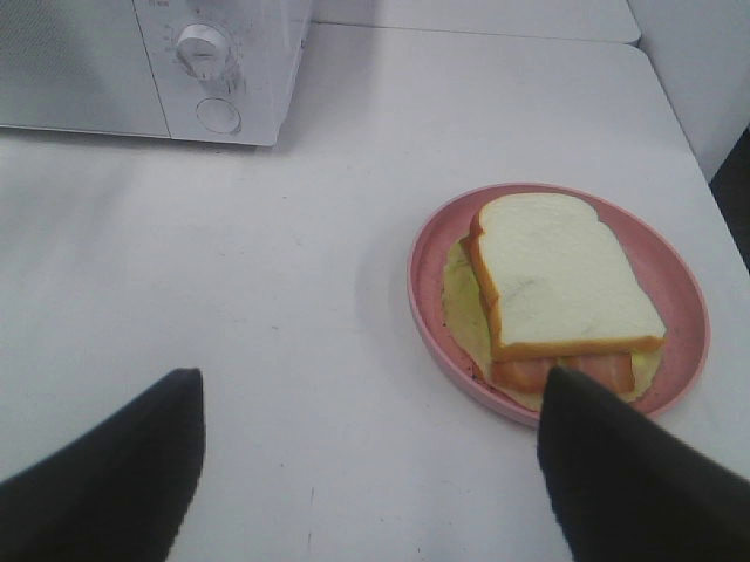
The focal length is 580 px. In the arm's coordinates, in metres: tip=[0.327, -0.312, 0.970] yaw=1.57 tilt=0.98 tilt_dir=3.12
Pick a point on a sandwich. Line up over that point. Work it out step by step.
Sandwich: at (563, 293)
Spot straight below the gripper: below the picture
Gap right in the picture ≈ 0.134 m
Gap up in the picture ≈ 0.155 m
Picture right, in the arm's axes = (cos(yaw), sin(yaw)) = (cos(1.57), sin(1.57)) = (0.001, 1.000)
Picture up, in the arm's axes = (-sin(yaw), cos(yaw)) = (-1.000, 0.001)
Move = gap right × picture right + gap up × picture up = 0.134 × (0.001, 1.000) + 0.155 × (-1.000, 0.001) = (-0.155, 0.134) m
Target = tip + move = (0.327, -0.312) + (-0.155, 0.134) = (0.172, -0.178) m
Distance to move = √((-0.155)² + 0.134²) = 0.205 m
Lined up already (within 0.02 m)? 0.205 ≥ 0.02, so no
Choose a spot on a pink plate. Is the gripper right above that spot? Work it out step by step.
Pink plate: at (429, 300)
Spot straight below the gripper: below the picture
Gap right in the picture ≈ 0.055 m
Gap up in the picture ≈ 0.174 m
Picture right, in the arm's axes = (cos(yaw), sin(yaw)) = (cos(1.57), sin(1.57)) = (0.001, 1.000)
Picture up, in the arm's axes = (-sin(yaw), cos(yaw)) = (-1.000, 0.001)
Move = gap right × picture right + gap up × picture up = 0.055 × (0.001, 1.000) + 0.174 × (-1.000, 0.001) = (-0.174, 0.055) m
Target = tip + move = (0.327, -0.312) + (-0.174, 0.055) = (0.153, -0.257) m
Distance to move = √((-0.174)² + 0.055²) = 0.182 m
Lined up (within 0.02 m)? 0.182 ≥ 0.02, so no
